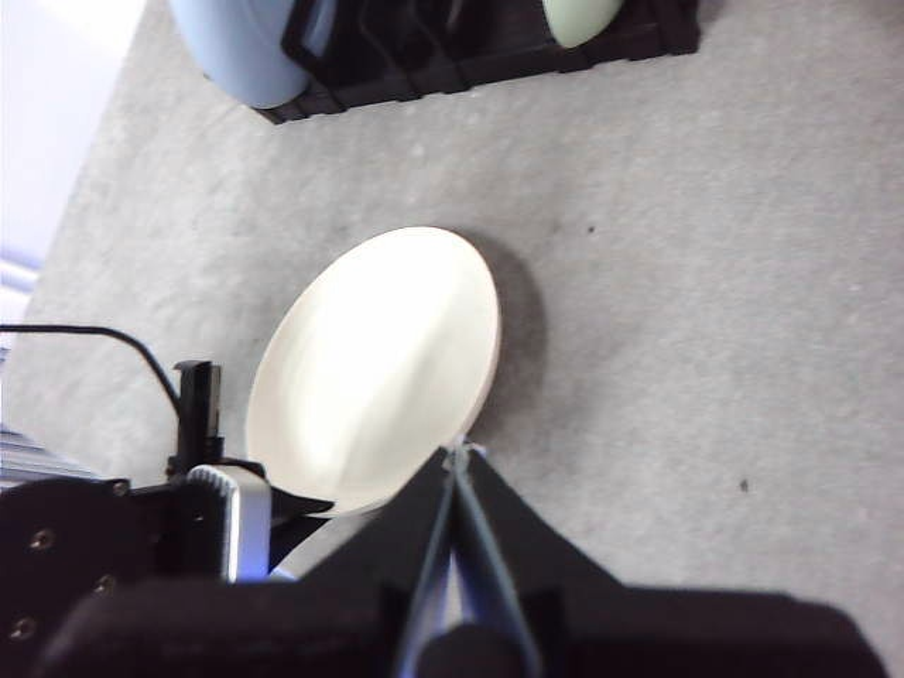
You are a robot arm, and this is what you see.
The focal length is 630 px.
| the plate rack seen at (x=466, y=64) along-axis offset from the fingertips | 14.9 inches |
| gripper line to the plate rack seen at (x=466, y=64), vertical (wrist cam) | 3.5 inches up |
